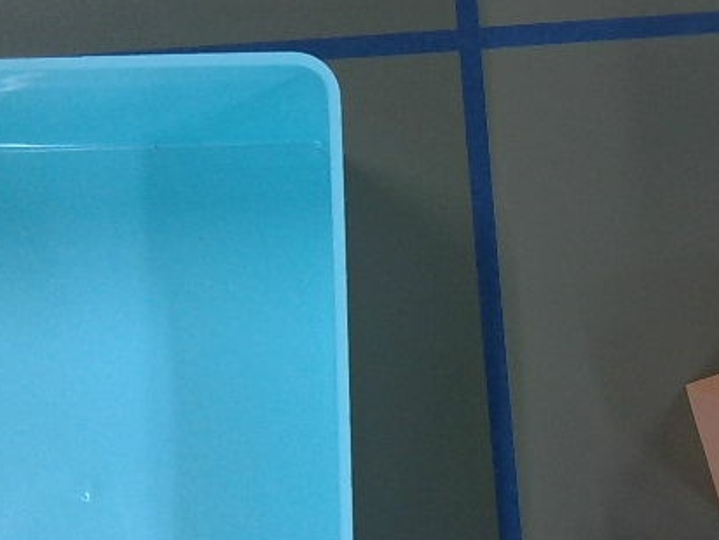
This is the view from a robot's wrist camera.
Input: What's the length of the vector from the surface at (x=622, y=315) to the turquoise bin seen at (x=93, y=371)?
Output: Looks like 0.242 meters.
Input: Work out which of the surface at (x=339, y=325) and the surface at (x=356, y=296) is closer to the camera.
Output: The surface at (x=339, y=325) is the nearer one.
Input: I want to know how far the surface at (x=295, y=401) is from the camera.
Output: I'd estimate 0.371 meters.
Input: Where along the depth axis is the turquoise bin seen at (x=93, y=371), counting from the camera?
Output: I'd estimate 0.375 meters.
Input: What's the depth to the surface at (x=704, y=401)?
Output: It's 0.347 meters away.
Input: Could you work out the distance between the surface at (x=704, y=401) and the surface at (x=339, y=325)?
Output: About 0.180 meters, straight-line.
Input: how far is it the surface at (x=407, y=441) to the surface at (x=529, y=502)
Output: Roughly 0.063 meters.
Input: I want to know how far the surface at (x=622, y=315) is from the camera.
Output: 0.367 meters.
